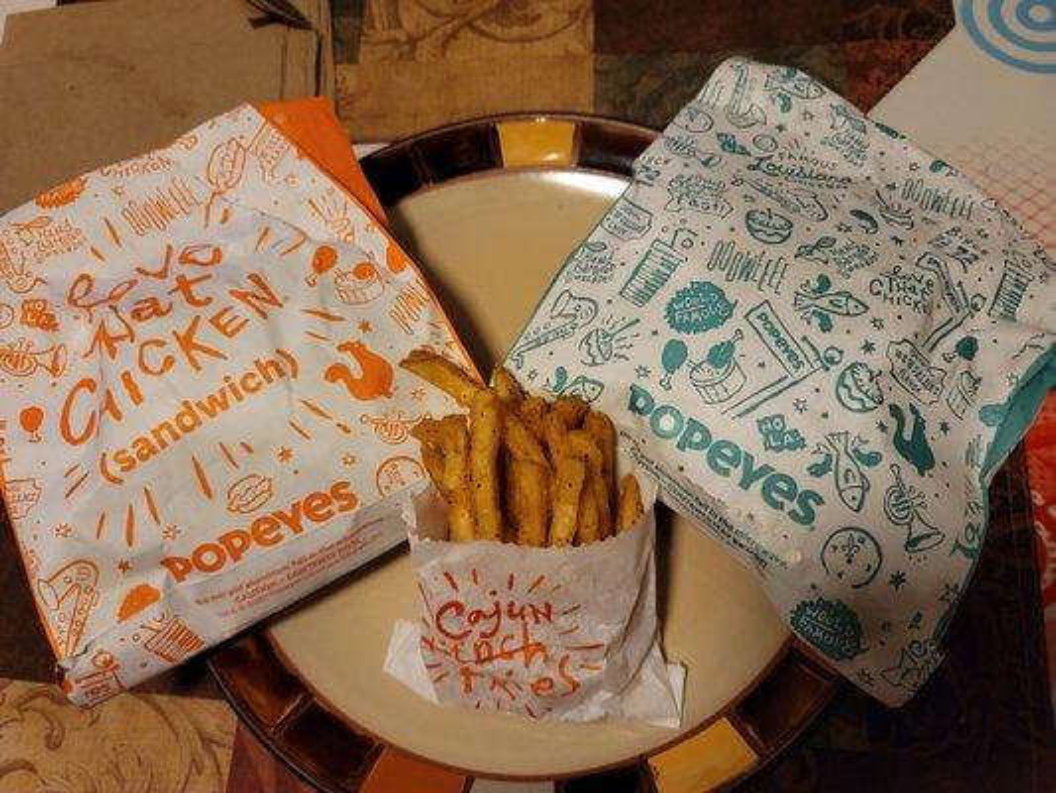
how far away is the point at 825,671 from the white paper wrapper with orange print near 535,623 about 5.0in
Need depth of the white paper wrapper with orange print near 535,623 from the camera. about 23.0in
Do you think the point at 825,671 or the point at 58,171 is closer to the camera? the point at 825,671
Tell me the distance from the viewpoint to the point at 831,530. about 22.9in
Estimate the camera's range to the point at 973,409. about 23.5in
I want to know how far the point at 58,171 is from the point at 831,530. about 18.3in
